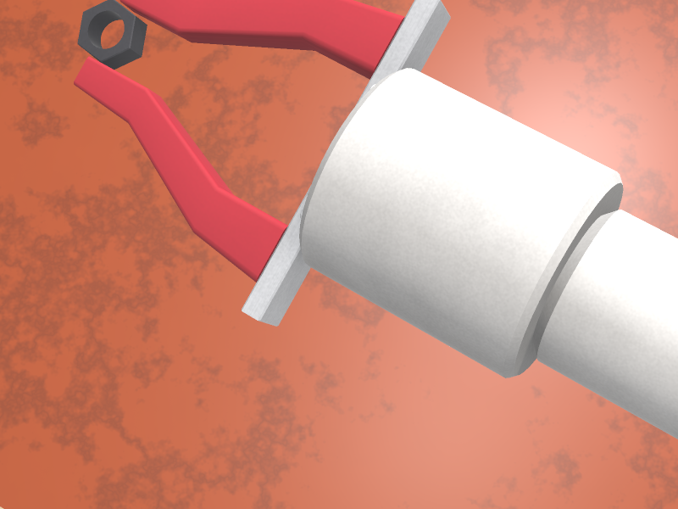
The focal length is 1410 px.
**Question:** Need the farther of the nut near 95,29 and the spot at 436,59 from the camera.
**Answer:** the spot at 436,59

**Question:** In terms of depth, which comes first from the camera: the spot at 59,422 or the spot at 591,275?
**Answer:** the spot at 591,275

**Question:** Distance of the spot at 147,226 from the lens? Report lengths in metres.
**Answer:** 1.695 metres

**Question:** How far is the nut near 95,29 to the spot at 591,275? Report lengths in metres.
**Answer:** 0.158 metres

